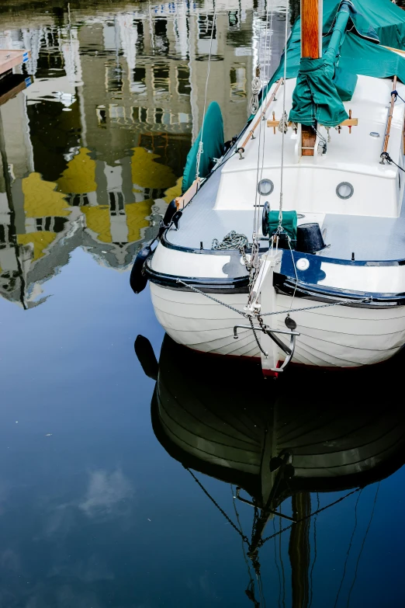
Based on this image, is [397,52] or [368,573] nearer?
[368,573]

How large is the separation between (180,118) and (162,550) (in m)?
15.5

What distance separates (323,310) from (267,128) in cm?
436

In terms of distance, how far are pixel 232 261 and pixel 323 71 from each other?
2.96 meters

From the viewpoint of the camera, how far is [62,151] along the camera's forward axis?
1792 cm

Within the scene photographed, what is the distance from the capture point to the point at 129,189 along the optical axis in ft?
51.0

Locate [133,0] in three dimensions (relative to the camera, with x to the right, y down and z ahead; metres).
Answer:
(-3.51, -15.33, 38.56)

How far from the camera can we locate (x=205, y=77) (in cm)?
2495

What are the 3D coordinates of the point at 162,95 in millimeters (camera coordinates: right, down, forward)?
(-1189, -6212, 22719)

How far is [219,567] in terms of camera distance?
22.3ft

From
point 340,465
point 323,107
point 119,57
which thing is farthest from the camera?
point 119,57

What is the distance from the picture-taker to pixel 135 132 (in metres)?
19.0

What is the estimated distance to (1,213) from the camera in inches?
579

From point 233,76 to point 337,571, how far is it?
20.8 metres

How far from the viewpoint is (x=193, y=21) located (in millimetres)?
33438

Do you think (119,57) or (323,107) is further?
(119,57)

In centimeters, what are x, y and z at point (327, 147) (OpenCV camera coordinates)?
(166, -208, 1016)

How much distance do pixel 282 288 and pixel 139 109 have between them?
560 inches

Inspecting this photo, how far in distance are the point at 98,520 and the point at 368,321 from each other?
351 centimetres

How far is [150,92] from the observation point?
22750 mm

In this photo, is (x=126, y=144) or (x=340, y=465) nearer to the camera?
(x=340, y=465)

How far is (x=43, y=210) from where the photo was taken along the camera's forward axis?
48.0 ft

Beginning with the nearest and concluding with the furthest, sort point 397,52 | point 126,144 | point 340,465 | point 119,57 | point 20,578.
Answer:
point 20,578
point 340,465
point 397,52
point 126,144
point 119,57
